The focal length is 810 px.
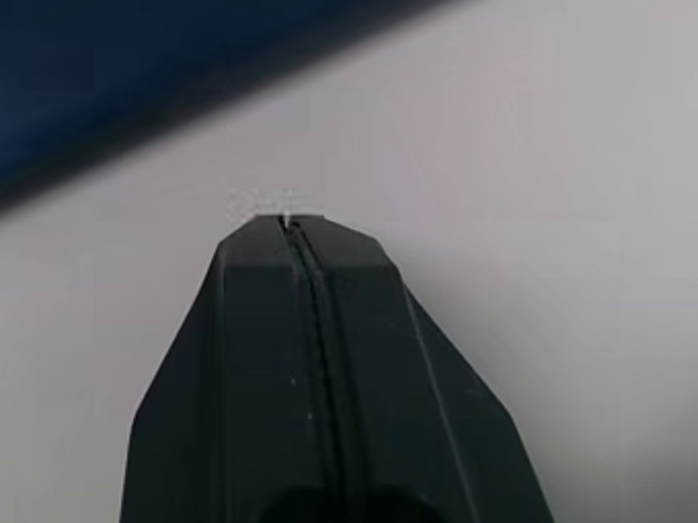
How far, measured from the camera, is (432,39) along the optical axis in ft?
0.395

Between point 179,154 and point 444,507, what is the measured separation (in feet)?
0.209

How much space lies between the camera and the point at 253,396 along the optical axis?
0.063 meters

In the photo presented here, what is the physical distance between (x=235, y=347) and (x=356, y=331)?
0.034ft

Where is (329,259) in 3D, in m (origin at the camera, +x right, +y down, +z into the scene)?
(-0.002, 0.000, 0.078)

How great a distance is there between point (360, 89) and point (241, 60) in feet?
0.058

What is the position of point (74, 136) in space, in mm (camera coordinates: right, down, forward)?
(-35, -16, 101)

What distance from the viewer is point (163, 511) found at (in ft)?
0.193

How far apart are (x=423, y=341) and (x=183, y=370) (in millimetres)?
21

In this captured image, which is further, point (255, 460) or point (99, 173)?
point (99, 173)

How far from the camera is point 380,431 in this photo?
0.206 feet

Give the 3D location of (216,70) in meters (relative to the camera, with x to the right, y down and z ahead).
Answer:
(-0.018, -0.026, 0.108)

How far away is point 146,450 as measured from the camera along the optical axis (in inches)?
2.53

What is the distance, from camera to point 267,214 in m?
0.104

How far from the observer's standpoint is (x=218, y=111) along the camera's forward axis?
11.0 cm

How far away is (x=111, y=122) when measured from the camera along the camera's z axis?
0.337 ft

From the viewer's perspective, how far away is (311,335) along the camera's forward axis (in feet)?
0.227

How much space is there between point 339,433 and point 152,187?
0.175 ft
